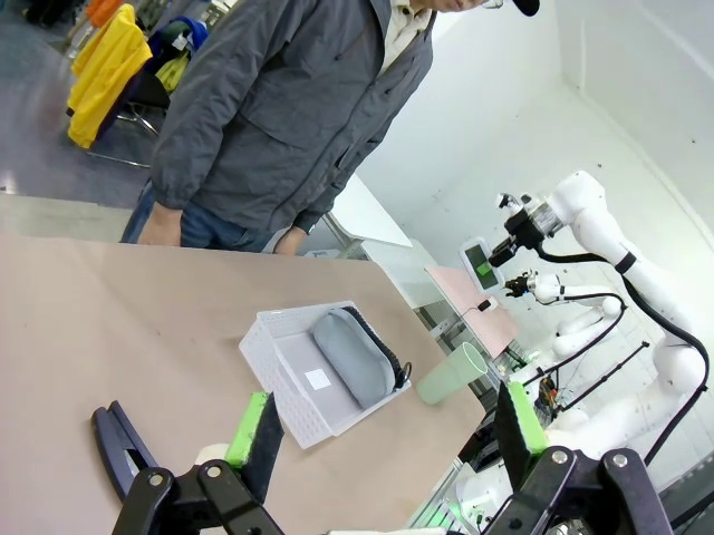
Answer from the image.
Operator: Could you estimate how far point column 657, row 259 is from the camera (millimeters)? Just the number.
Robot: 3130
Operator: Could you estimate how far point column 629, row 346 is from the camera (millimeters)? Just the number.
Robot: 3314
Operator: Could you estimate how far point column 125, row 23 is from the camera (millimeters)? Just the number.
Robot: 1755
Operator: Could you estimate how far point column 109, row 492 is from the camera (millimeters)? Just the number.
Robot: 319
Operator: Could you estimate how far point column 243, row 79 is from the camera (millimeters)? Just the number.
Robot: 559
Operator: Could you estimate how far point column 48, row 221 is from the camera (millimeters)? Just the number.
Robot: 1564
